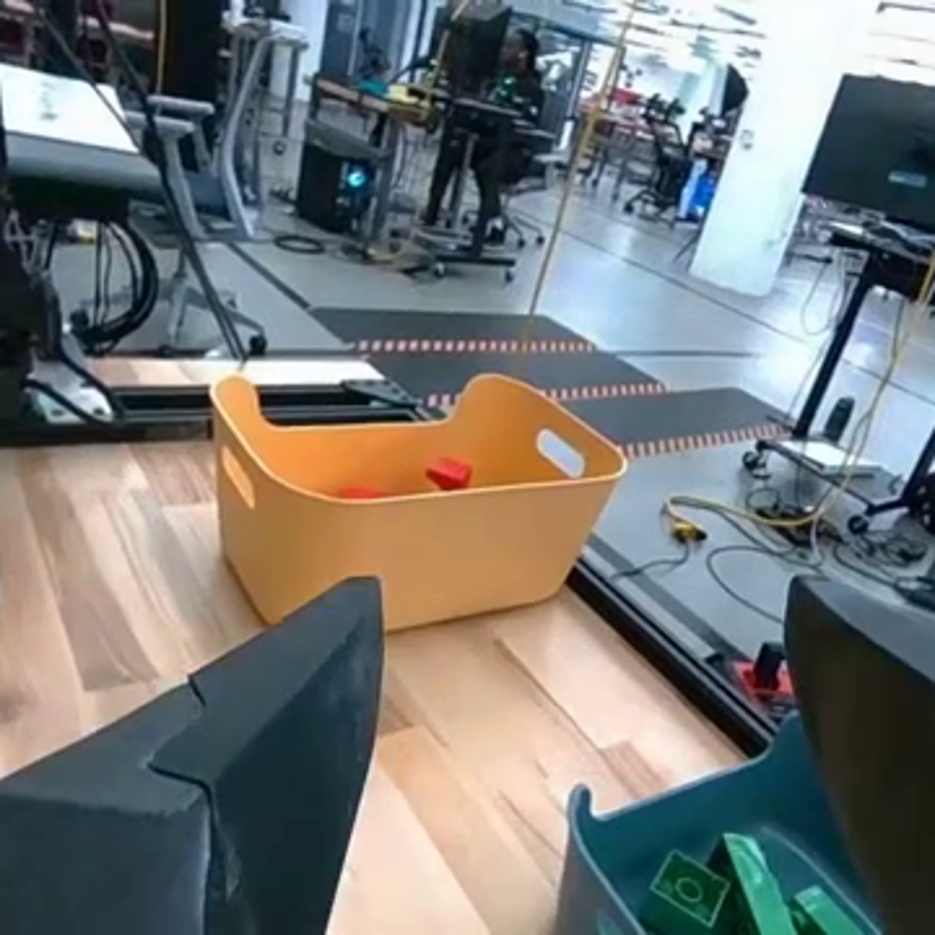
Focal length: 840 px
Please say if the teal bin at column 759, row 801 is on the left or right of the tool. right
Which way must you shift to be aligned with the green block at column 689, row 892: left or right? right
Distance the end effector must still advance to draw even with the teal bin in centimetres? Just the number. 27.3
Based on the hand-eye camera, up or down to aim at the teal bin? down
